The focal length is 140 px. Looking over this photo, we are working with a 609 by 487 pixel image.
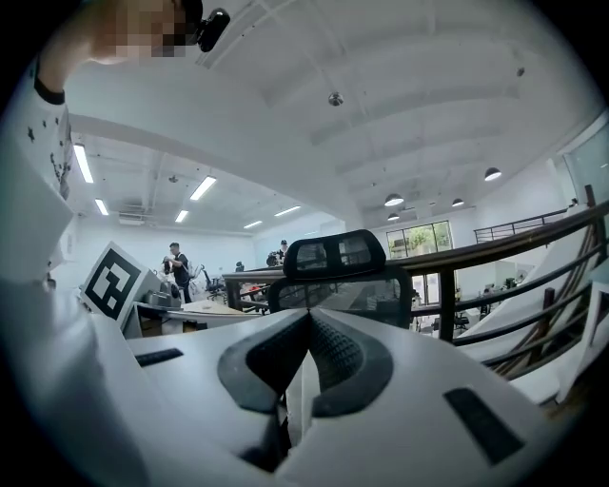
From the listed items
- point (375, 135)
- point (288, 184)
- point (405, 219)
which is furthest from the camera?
point (405, 219)

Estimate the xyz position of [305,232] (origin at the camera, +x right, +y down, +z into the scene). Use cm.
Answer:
(-11.3, -23.1, 530.5)

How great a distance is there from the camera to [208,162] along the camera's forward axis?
1245 mm

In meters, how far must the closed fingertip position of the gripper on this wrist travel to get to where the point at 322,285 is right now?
0.424

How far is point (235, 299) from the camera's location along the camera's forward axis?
114.3cm

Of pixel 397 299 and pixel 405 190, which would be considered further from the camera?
pixel 405 190

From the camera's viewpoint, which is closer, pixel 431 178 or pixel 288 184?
pixel 288 184

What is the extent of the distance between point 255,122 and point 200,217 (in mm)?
4297

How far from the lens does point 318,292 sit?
20.01 inches

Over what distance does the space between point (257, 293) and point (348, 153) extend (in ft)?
11.962

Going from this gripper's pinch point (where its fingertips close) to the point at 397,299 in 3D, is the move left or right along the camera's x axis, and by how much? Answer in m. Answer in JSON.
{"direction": "right", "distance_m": 0.312}

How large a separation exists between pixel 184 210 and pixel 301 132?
12.732 ft

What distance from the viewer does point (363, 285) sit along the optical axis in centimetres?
47.6

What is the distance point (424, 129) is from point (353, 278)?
399.5 centimetres

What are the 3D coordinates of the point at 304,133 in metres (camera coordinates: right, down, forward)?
(-0.085, -2.199, 2.622)

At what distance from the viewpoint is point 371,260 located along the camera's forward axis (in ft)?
1.538

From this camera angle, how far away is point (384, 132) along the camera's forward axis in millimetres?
2542

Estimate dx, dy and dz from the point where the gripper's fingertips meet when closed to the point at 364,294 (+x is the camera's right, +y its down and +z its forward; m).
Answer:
(0.203, 0.143, 0.363)

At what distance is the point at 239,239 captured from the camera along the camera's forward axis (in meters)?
5.497

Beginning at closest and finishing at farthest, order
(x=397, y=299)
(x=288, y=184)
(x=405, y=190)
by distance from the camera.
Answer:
1. (x=397, y=299)
2. (x=288, y=184)
3. (x=405, y=190)

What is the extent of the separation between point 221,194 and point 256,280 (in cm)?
408.0

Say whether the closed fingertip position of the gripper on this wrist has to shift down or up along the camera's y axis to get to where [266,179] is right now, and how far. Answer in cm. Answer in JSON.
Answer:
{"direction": "up", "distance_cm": 88.1}

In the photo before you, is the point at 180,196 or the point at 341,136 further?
the point at 180,196

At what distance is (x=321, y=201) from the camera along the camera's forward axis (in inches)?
127.05

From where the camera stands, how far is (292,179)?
2.367 meters

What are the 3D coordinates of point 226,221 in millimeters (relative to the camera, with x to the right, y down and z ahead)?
(-3136, -675, 5057)

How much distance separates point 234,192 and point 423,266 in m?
4.669
